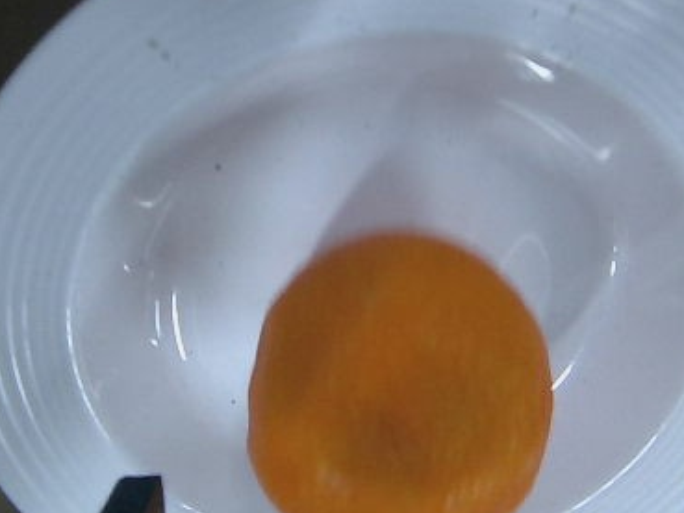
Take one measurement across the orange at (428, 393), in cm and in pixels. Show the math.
Real span ≈ 7.7 cm
Edges: (249, 393), (551, 393)
Span in pixels = 551 - 249 = 302 px
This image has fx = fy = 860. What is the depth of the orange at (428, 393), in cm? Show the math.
Depth = focal length × real span / span in pixels = 860 × 7.7 / 302 = 21.9 cm
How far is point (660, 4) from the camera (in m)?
0.186
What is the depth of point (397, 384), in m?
0.201
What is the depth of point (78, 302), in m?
0.214
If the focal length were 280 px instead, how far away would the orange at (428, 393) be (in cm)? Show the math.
Depth = focal length × real span / span in pixels = 280 × 7.7 / 302 = 7.1 cm
